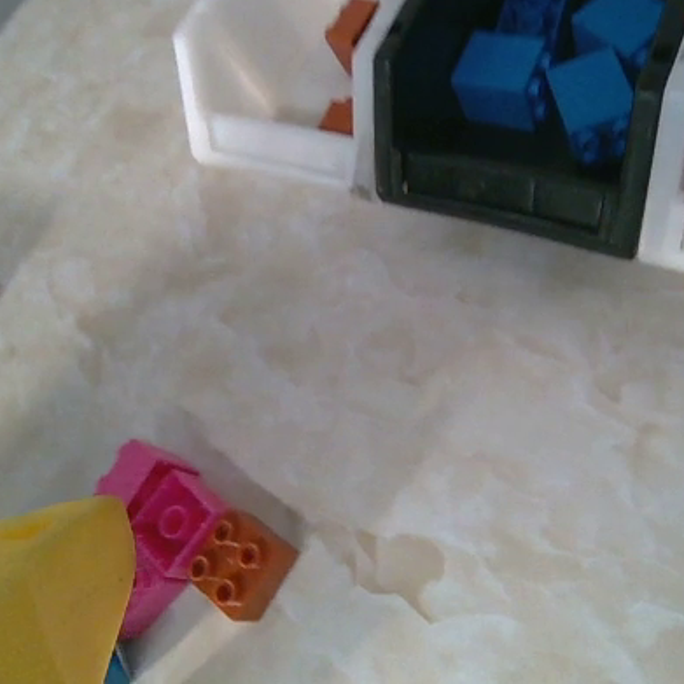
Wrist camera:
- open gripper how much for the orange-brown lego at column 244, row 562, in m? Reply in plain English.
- The estimated width of the orange-brown lego at column 244, row 562 is 0.035 m.
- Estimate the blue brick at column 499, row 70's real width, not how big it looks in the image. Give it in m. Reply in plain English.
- The width across the blue brick at column 499, row 70 works out to 0.044 m.
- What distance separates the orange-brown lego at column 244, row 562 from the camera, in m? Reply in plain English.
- In camera coordinates, the orange-brown lego at column 244, row 562 has a depth of 0.273 m.
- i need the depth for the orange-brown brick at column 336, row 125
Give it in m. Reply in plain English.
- In camera coordinates, the orange-brown brick at column 336, row 125 has a depth of 0.345 m.
